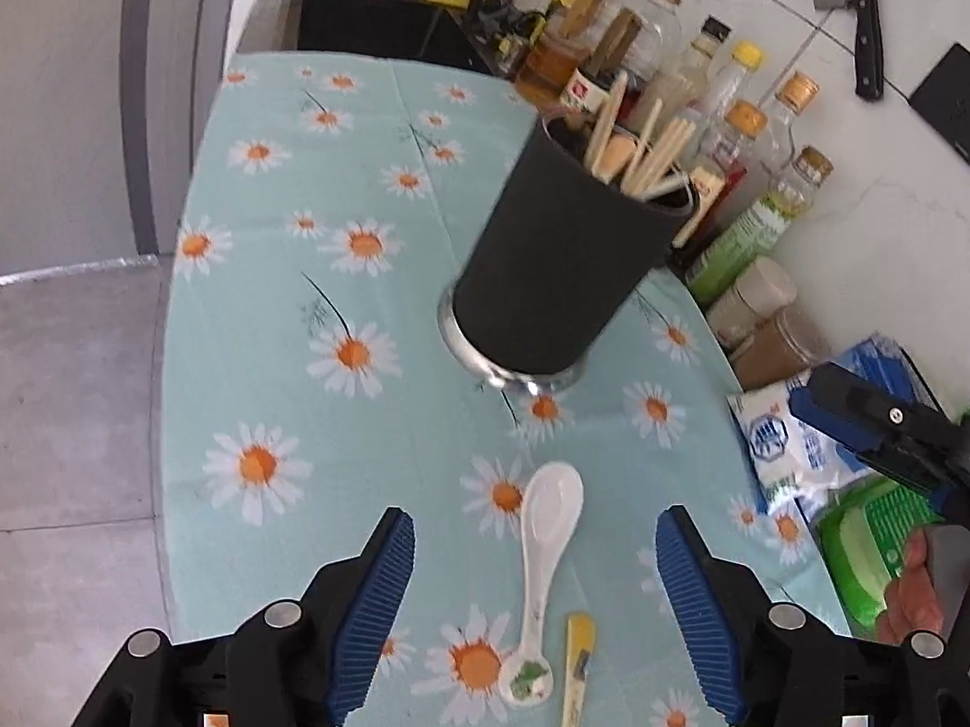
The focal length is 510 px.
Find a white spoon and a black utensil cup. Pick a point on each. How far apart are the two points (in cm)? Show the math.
White spoon: pixel (551, 503), depth ~ 29.3 cm
Black utensil cup: pixel (565, 248), depth ~ 26.4 cm
Offset in the image plane ~ 14.2 cm
Depth offset = 29.3 - 26.4 = 2.9 cm
Total distance = sqrt(offset in the image plane**2 + depth offset**2) = sqrt(14.2**2 + 2.9**2) = 14.5 cm
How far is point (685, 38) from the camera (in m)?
0.524
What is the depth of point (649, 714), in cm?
25.9
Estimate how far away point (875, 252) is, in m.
0.386
